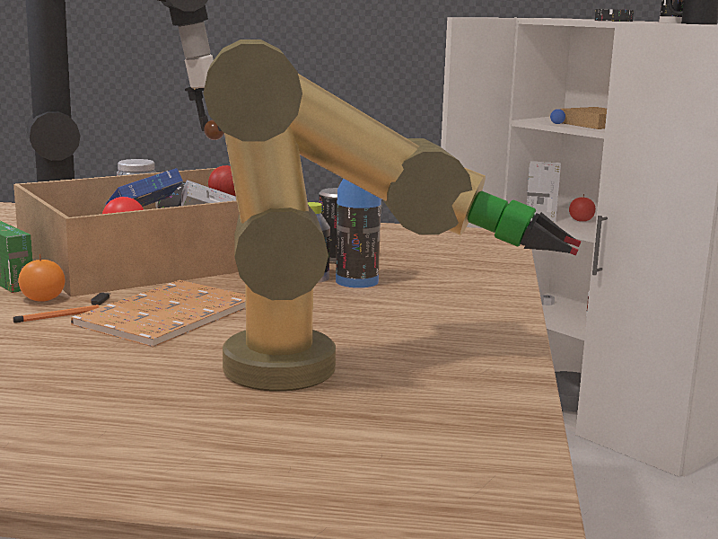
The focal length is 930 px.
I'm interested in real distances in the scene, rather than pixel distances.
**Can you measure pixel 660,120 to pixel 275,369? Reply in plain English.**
Straight-line distance, pixel 660,120 to pixel 275,369: 4.8 feet.

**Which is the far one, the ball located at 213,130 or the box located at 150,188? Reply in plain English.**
Of the ball located at 213,130 and the box located at 150,188, the more remote from the camera is the ball.

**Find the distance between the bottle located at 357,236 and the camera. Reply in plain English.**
The depth of the bottle located at 357,236 is 4.8 feet.

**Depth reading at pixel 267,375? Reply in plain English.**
The depth at pixel 267,375 is 3.5 feet.

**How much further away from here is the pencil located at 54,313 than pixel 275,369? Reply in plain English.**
From the viewpoint, the pencil located at 54,313 is farther than pixel 275,369 by approximately 0.8 feet.

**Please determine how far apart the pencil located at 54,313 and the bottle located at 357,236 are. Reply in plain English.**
The estimated distance from the bottle located at 357,236 to the pencil located at 54,313 is 1.5 feet.

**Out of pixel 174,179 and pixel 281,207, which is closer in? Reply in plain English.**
In this photo, of pixel 174,179 and pixel 281,207, the one closer to the camera is pixel 281,207.

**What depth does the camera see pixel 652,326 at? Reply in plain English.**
Pixel 652,326 has a depth from the camera of 7.6 feet.

